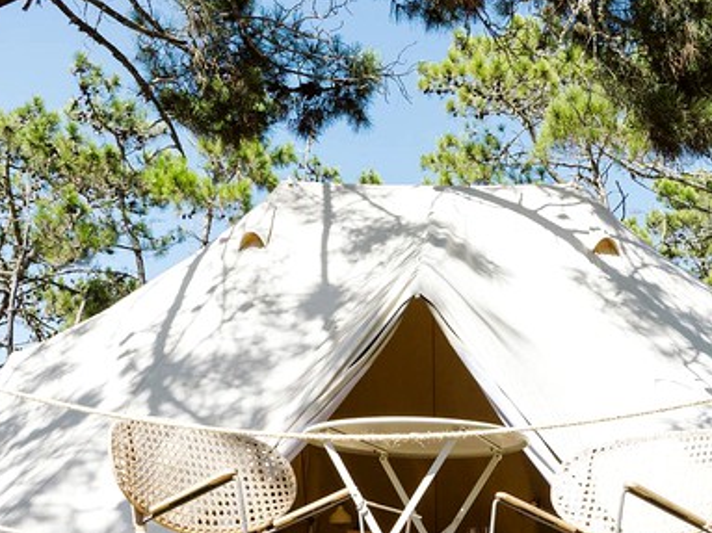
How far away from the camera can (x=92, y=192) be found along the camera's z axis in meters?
12.6

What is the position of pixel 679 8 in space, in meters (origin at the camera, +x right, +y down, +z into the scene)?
(1.31, -1.04, 4.37)

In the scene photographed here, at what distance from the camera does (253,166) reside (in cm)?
1337

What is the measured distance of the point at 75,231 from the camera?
12232mm

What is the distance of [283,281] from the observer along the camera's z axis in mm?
4982

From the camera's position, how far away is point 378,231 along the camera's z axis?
16.8ft

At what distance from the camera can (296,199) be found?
5.38 meters

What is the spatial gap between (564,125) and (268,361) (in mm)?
4995

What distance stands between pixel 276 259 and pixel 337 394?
1.13 metres

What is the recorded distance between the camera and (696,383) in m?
4.31

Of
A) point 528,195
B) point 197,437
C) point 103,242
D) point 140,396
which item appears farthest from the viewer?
point 103,242

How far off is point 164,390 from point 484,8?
2.15m

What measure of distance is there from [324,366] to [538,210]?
5.38ft

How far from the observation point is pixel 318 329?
181 inches

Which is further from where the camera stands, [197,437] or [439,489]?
[439,489]

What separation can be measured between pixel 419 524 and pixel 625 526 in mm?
908

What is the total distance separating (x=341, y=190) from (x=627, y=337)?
5.41 ft

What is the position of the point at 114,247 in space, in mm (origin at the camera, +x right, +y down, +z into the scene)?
(-2726, -212, 12563)

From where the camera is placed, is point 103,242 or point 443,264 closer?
point 443,264

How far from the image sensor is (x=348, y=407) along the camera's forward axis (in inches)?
231

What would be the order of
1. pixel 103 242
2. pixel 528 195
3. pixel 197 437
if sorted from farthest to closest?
pixel 103 242, pixel 528 195, pixel 197 437

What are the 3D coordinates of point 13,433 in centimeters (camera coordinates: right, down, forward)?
(-141, 69, 461)

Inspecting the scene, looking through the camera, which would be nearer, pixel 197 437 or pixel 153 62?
pixel 197 437
